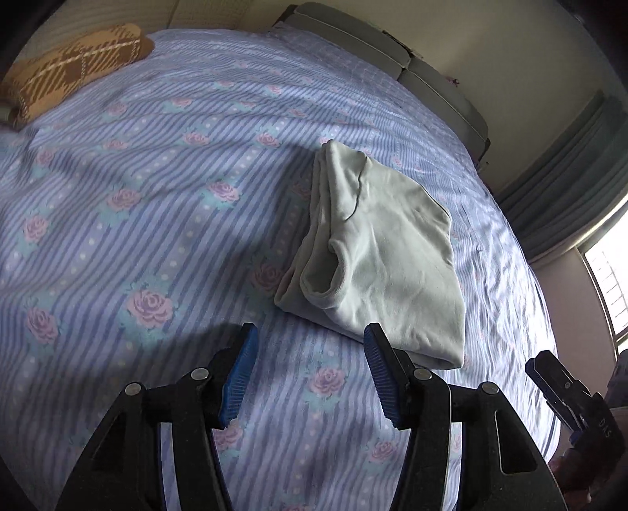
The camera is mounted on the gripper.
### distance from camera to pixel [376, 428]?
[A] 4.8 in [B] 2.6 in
A

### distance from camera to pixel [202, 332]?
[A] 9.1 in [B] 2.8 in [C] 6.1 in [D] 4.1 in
D

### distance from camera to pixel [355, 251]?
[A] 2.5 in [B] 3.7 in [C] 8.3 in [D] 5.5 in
D

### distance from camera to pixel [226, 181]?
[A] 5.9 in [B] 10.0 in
A

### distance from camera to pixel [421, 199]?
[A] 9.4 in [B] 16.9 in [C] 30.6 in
A

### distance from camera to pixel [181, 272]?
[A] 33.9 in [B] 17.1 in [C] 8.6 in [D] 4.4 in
D

